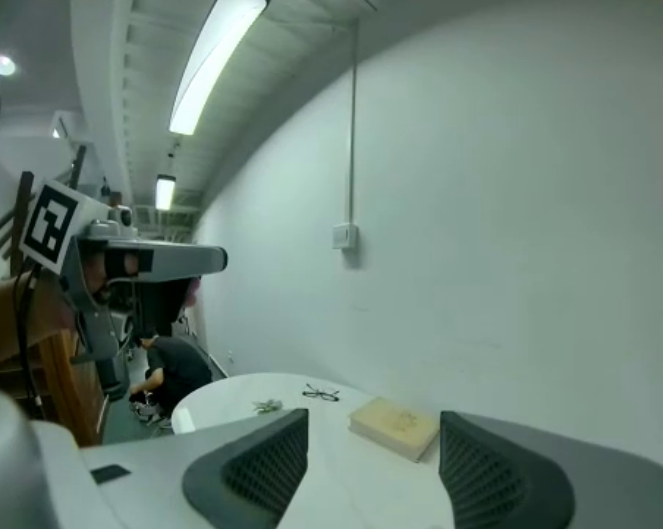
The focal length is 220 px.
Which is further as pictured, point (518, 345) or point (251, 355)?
point (251, 355)

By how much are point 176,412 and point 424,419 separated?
31.85 inches

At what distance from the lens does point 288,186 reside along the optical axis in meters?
1.207

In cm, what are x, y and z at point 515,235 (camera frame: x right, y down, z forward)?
(43.0, -8.6, 42.3)

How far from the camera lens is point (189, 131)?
1.413 meters

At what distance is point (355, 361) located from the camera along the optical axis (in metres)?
0.780

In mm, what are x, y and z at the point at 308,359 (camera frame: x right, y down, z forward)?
(-119, 456, 1011)

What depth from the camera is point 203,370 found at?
64.12 inches

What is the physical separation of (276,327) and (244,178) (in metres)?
1.251

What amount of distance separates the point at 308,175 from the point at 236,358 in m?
1.689

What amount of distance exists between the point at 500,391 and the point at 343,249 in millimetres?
698

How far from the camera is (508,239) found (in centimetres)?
43.6

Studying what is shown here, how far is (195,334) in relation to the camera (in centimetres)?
374.4

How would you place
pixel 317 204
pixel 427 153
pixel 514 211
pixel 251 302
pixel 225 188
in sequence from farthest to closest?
pixel 225 188 > pixel 251 302 > pixel 317 204 > pixel 427 153 > pixel 514 211

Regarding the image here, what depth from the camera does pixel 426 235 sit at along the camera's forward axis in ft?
1.982

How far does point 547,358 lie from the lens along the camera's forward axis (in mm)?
331

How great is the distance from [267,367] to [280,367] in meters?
0.196

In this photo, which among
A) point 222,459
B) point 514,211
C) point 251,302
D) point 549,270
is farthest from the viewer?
point 251,302

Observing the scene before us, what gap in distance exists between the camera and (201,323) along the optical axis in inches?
123.61

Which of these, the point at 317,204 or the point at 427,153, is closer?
the point at 427,153

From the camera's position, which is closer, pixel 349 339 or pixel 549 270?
pixel 549 270

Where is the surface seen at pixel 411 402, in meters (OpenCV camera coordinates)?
(0.247, 0.436, 0.585)

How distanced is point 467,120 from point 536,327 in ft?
1.936
